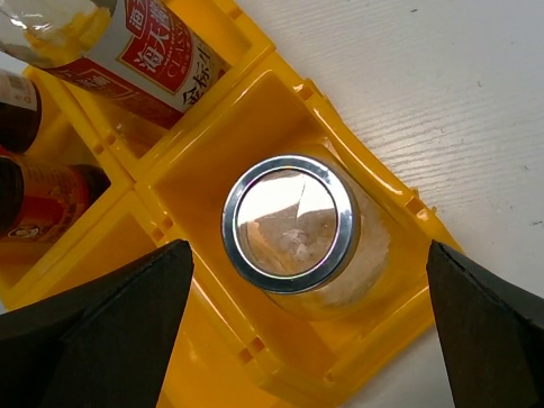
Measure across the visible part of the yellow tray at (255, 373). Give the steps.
Physical span ≈ 29.7 cm
Edges: (37, 72), (346, 398)
Span in pixels = √((346 - 37)² + (398 - 72)²) = 449 px
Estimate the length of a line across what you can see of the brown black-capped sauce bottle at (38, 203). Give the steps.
Physical span ≈ 5.1 cm
Edges: (38, 162), (38, 242)
Span in pixels = 242 - 162 = 80 px
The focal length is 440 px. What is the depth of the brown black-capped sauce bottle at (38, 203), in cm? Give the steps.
Depth = focal length × physical span / span in pixels = 440 × 5.1 / 80 = 28.1 cm
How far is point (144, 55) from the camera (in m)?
0.22
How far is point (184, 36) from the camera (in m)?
0.24
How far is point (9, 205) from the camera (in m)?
0.25
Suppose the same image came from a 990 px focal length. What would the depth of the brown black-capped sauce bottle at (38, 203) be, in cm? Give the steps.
Depth = focal length × physical span / span in pixels = 990 × 5.1 / 80 = 63.1 cm
